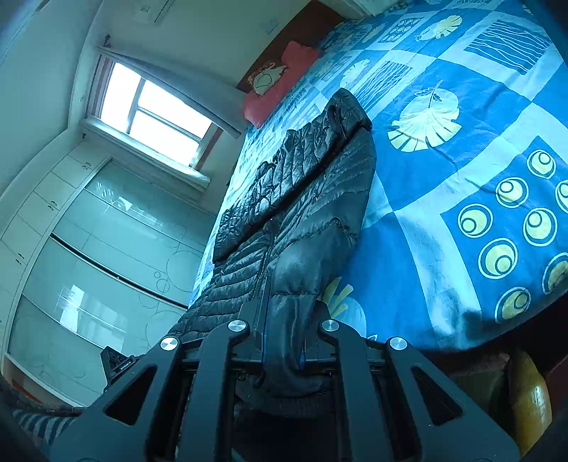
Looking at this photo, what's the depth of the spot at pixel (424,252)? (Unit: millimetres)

approx. 168 millimetres

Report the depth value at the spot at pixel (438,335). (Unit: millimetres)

approx. 122 millimetres

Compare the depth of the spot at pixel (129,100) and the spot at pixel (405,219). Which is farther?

the spot at pixel (129,100)

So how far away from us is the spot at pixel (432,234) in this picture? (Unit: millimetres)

approx. 168 millimetres

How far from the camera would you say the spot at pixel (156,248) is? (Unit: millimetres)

approx. 2125 millimetres

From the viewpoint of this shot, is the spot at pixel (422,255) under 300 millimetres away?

yes

